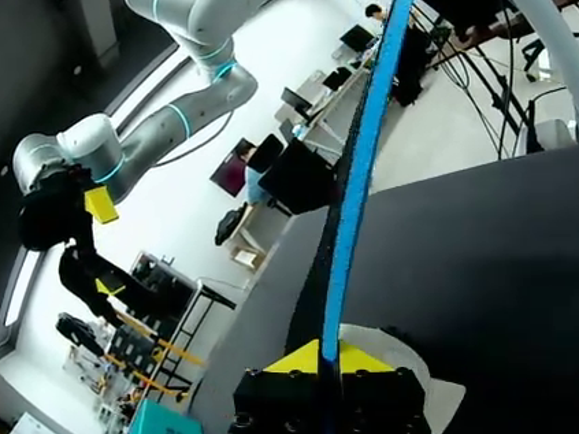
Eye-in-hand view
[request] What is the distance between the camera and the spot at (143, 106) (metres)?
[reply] 2.90
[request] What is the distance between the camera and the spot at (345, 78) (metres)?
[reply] 3.26
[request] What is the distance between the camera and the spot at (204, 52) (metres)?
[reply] 0.49
